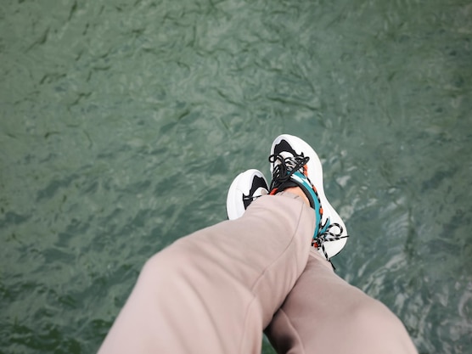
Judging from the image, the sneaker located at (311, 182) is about 0.26 m long.
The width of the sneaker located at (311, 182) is 0.11 m.
